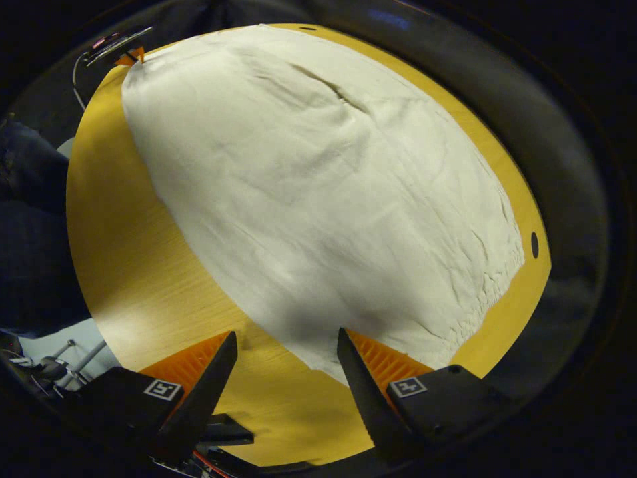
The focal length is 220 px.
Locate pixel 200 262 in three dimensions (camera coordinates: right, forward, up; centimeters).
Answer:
(-8.7, 14.1, -1.9)

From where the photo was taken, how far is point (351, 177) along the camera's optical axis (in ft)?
0.548

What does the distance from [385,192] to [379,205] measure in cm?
1.6

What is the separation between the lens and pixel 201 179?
141 millimetres

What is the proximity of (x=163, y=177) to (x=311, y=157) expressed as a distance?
0.408 feet

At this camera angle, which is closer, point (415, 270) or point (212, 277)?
point (212, 277)

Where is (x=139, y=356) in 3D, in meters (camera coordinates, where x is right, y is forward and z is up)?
(-0.170, 0.124, -0.134)

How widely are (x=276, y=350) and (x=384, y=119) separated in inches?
10.63

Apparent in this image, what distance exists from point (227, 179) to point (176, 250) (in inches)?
2.89

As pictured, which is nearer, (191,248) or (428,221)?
(191,248)

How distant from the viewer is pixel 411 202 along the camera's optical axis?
175 mm

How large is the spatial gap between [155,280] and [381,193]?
20.3 centimetres

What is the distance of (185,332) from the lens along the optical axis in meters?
0.136

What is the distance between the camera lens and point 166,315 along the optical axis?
13.3 cm

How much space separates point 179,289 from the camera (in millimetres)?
137

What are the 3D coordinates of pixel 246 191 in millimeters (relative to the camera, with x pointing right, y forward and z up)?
(-52, 148, 40)

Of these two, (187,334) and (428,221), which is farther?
(428,221)

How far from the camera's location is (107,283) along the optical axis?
120mm

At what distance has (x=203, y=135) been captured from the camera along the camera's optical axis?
0.467 feet

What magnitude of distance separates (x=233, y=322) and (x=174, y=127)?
0.657 ft

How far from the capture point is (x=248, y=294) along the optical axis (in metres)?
0.148
